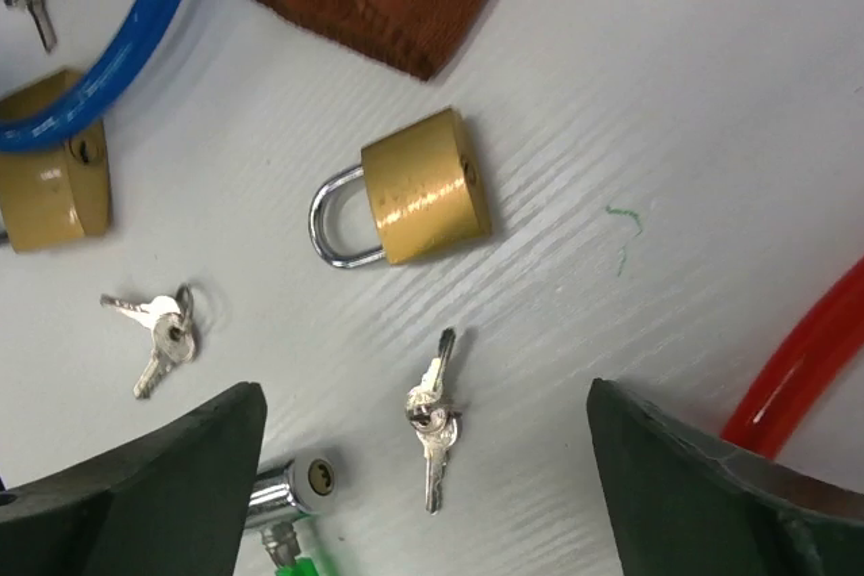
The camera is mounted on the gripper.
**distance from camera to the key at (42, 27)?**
Approx. 9.7in

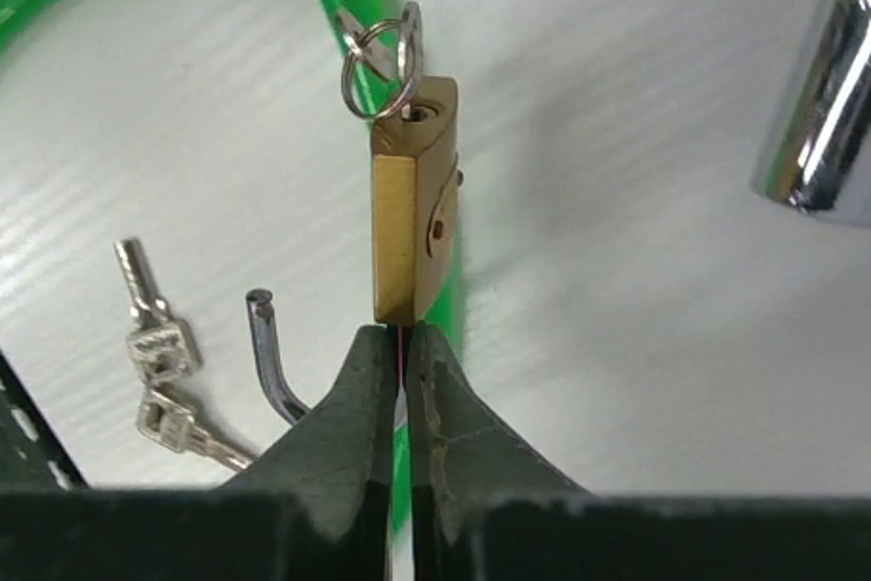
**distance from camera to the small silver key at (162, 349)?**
Approx. 8.9in

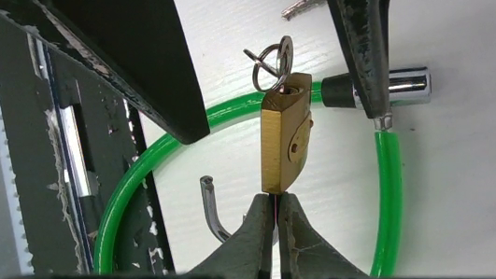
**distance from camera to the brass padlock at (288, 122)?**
Approx. 5.0in

